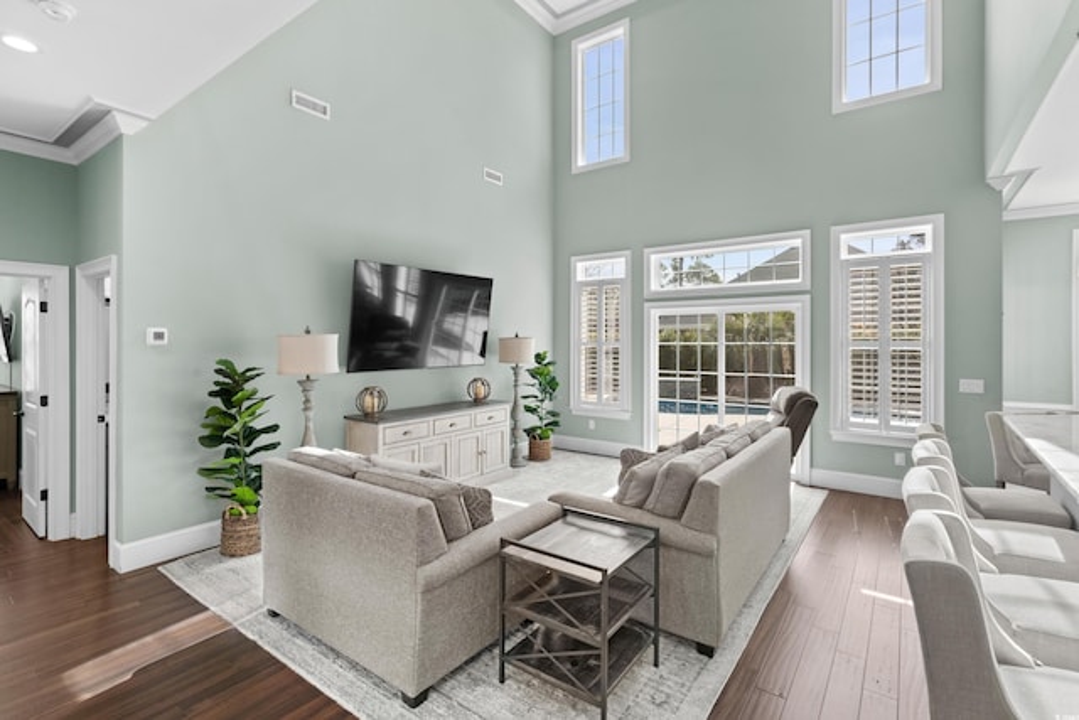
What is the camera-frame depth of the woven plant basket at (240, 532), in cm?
362.7
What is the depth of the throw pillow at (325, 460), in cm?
271.5
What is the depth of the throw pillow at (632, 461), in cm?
315.4
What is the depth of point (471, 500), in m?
2.447
